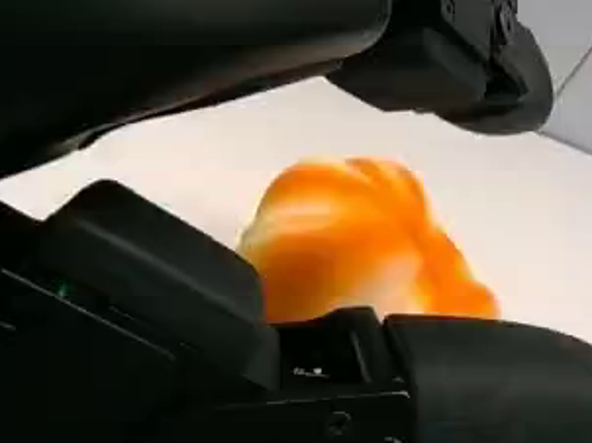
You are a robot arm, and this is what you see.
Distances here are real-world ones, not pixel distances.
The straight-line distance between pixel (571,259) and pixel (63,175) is 25.5 centimetres.
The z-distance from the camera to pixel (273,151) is 37.9 centimetres.
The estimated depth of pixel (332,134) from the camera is 40.8 centimetres.
